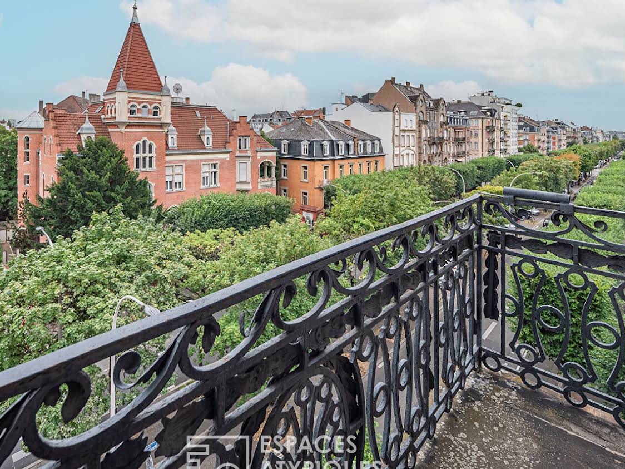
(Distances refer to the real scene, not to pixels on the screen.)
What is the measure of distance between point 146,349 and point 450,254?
748 cm

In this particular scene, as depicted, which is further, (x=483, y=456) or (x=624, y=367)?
(x=624, y=367)

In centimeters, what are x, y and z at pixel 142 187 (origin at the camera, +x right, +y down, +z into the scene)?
(-783, -217, 2100)

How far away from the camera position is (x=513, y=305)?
3.47 m

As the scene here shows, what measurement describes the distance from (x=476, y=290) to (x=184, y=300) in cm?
1117

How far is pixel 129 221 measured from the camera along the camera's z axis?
14.6m

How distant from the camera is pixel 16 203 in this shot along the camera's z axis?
3119 centimetres

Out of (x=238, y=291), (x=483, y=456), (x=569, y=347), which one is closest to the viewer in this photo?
(x=238, y=291)

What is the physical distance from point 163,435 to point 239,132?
31.6 m

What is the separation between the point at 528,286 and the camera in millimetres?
11327

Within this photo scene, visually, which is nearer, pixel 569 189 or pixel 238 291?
pixel 238 291

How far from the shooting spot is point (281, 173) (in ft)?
122

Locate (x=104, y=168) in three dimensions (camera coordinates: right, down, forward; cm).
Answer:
(-911, -289, 1989)

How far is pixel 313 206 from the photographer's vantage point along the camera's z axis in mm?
36101

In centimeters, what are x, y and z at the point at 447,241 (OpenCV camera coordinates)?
(77, 4, 275)

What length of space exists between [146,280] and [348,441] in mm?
9672

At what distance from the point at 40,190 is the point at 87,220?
419 inches

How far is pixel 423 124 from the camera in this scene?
4967 centimetres

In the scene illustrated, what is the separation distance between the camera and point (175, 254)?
12263 mm

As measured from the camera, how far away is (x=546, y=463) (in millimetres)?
2542

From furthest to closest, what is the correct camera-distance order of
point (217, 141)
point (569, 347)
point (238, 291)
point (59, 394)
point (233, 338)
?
point (217, 141) → point (569, 347) → point (233, 338) → point (238, 291) → point (59, 394)

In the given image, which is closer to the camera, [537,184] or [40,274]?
[40,274]

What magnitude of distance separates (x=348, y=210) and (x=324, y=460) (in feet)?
56.2
